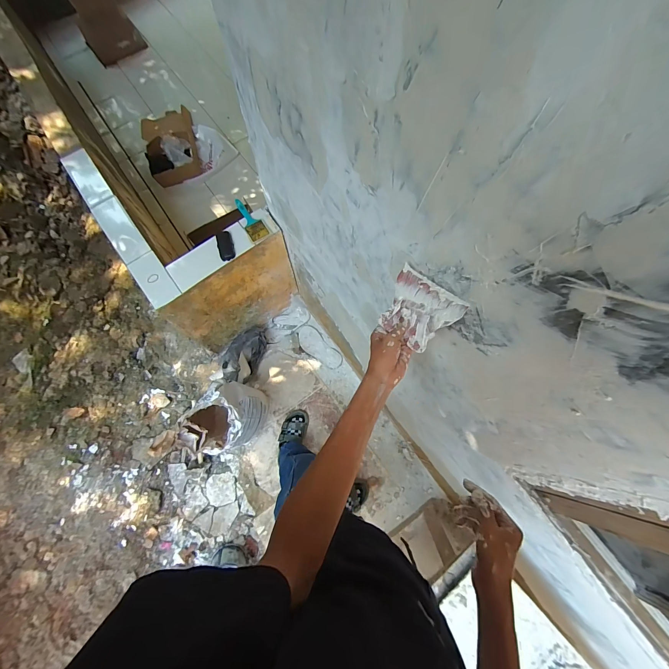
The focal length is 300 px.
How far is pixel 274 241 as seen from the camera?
110.9 cm

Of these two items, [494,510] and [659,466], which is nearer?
[659,466]

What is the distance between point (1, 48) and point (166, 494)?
2399 millimetres

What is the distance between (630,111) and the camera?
0.193 metres

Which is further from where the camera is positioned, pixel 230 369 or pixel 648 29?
pixel 230 369

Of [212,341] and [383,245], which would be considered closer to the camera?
[383,245]

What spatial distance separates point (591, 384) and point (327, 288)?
32.20 inches

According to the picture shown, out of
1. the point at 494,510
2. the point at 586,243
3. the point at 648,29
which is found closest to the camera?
the point at 648,29

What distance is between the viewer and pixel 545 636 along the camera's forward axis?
765 millimetres

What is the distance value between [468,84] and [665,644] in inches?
37.79

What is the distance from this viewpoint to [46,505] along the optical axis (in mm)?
1565

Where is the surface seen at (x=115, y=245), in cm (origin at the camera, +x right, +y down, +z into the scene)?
(-77.6, -31.5, 106.7)

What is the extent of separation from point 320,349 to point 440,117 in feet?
4.223

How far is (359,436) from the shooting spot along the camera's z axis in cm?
42.5

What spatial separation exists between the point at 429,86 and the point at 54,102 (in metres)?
1.928

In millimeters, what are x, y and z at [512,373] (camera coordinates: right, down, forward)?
(270, 59, 458)

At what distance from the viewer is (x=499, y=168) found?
28.8 cm

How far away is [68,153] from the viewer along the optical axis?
4.014ft

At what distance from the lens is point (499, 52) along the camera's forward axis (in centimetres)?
23.6

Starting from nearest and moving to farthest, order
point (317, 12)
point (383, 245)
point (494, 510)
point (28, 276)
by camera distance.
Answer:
point (317, 12)
point (494, 510)
point (383, 245)
point (28, 276)

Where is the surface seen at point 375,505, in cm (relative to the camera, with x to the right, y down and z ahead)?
(18.4, 76.2, 134.6)

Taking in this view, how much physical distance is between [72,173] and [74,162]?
0.050 metres

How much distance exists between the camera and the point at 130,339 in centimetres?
166.4
